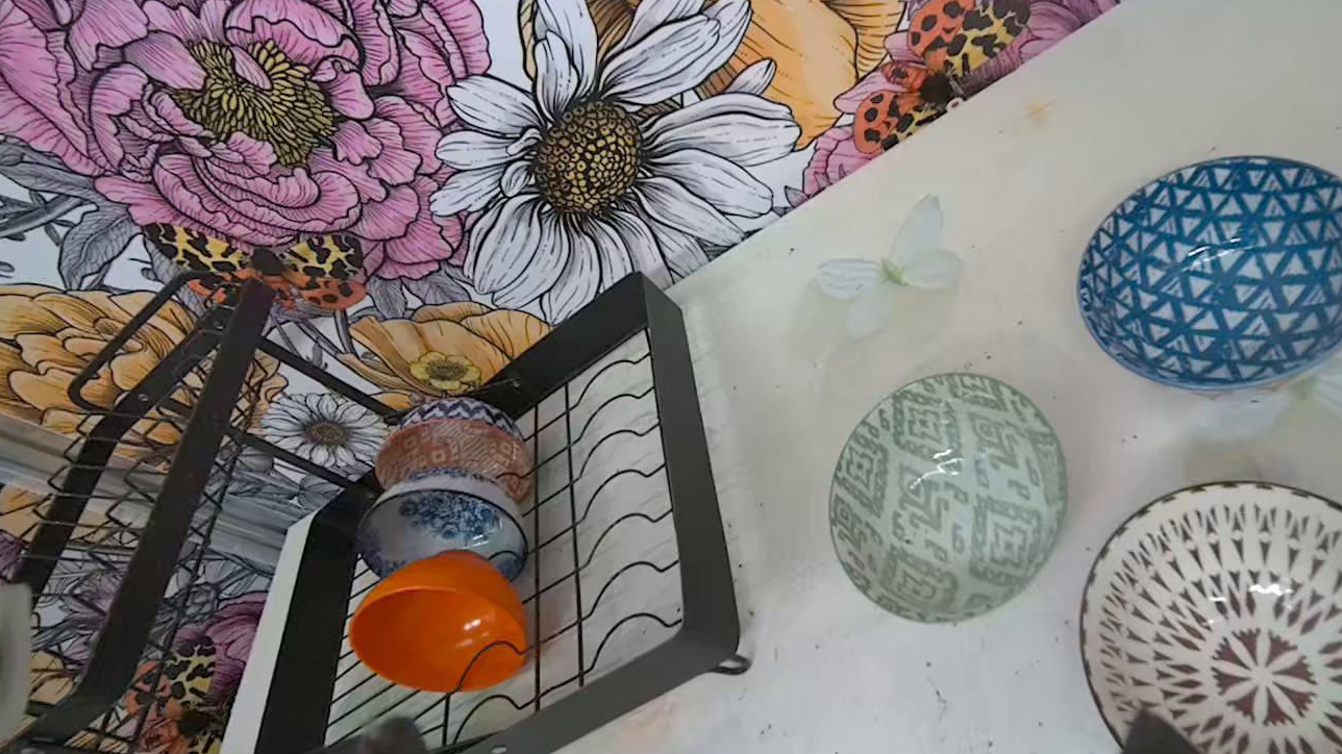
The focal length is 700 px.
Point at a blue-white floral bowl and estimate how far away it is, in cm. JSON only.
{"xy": [1237, 259], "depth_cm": 35.5}
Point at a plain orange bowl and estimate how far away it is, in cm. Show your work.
Position in the image: (438, 628)
Opposite edges: (357, 655), (520, 603)
Apparent span = √((520 − 357)² + (655 − 603)²) = 171 px
True span ≈ 11.8 cm
Distance = focal length × true span ÷ apparent span = 700 × 11.8 ÷ 171 = 48.3 cm
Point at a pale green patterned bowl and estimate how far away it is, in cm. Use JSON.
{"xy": [951, 463], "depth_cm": 40.2}
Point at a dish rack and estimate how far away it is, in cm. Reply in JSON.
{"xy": [625, 585], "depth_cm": 47.3}
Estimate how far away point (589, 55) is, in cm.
50.4
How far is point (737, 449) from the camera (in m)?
0.50
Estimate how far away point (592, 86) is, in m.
0.52
